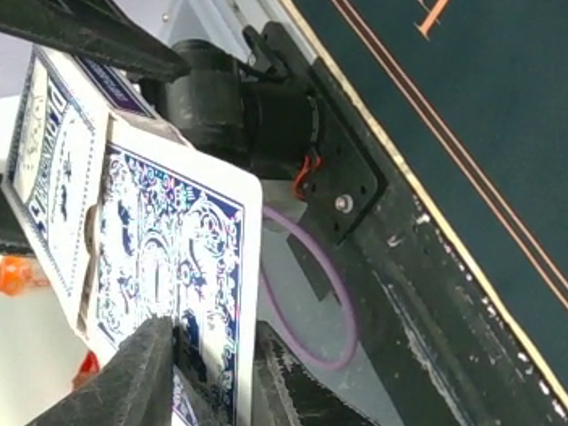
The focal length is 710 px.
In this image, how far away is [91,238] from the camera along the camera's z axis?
18.2 centimetres

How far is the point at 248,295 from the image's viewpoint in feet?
0.410

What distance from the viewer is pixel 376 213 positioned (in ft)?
1.693

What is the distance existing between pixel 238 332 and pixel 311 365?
45.9 cm

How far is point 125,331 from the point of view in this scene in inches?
6.54

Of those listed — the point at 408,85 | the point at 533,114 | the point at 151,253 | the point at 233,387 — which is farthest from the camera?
the point at 408,85

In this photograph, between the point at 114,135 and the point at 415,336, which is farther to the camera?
the point at 415,336

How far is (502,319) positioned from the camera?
1.418 feet

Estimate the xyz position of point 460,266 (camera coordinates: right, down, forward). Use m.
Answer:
(0.110, 0.034, 0.458)

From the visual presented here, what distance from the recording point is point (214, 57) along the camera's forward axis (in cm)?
48.2

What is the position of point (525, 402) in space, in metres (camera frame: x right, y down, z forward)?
(0.138, 0.110, 0.418)

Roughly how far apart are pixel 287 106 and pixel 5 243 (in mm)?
336

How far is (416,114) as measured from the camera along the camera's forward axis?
0.487m

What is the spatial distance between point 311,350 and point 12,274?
1.413 ft

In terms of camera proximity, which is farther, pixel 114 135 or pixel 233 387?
pixel 114 135

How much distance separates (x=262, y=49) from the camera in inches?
23.72

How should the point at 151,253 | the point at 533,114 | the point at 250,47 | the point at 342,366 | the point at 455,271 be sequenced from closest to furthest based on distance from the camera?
the point at 151,253 < the point at 533,114 < the point at 455,271 < the point at 342,366 < the point at 250,47

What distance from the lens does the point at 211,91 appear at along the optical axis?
1.562ft

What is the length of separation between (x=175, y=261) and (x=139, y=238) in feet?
0.060

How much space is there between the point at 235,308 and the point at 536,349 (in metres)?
0.329

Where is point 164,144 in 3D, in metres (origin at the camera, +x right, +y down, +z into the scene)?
(-0.026, -0.014, 0.149)

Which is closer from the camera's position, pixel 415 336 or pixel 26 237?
pixel 26 237

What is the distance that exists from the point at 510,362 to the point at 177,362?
326mm
